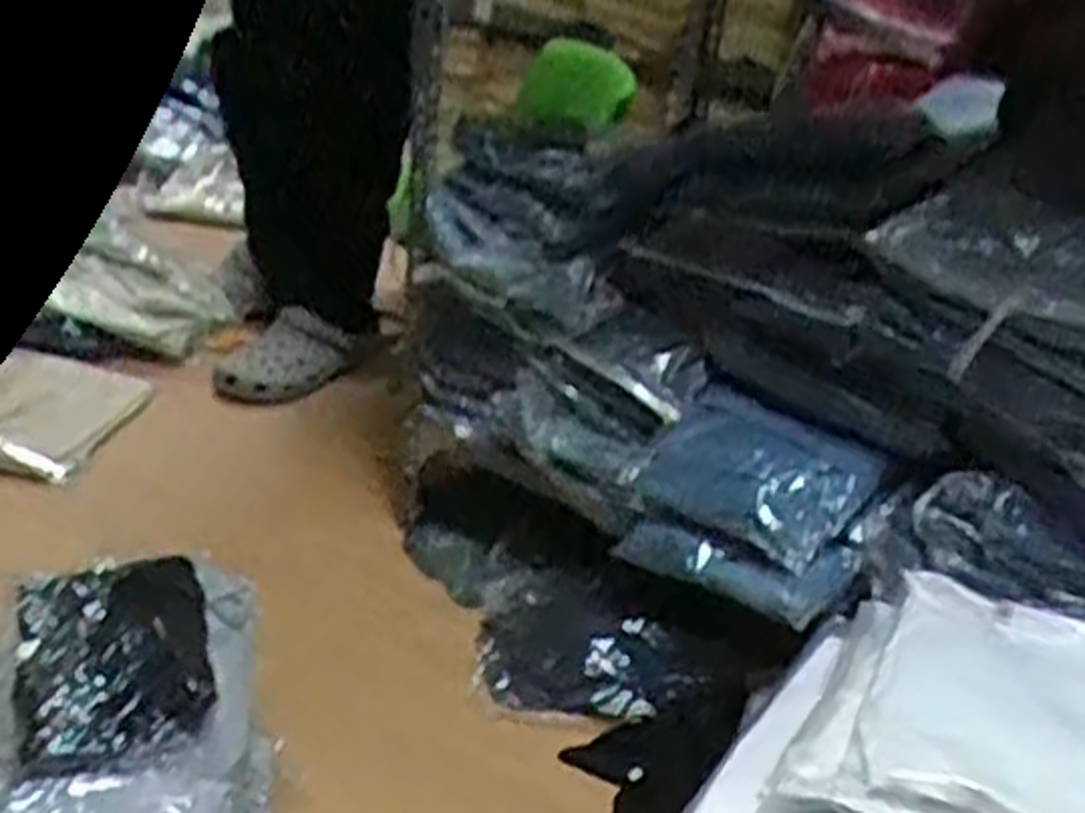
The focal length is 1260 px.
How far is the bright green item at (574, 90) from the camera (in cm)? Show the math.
Edge pixels: (520, 85), (637, 84)
Physical size ≈ 16.8 cm
Apparent size = sqrt((637 - 520)^2 + (85 - 84)^2) = 117 px
Depth = focal length * physical size / apparent size = 1260 * 16.8 / 117 = 180.9 cm
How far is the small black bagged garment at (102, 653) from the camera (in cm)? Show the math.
Edge pixels: (102, 565), (101, 770)
Physical size ≈ 15.5 cm
Apparent size = sqrt((102 - 101)^2 + (770 - 565)^2) = 205 px
Depth = focal length * physical size / apparent size = 1260 * 15.5 / 205 = 95.3 cm
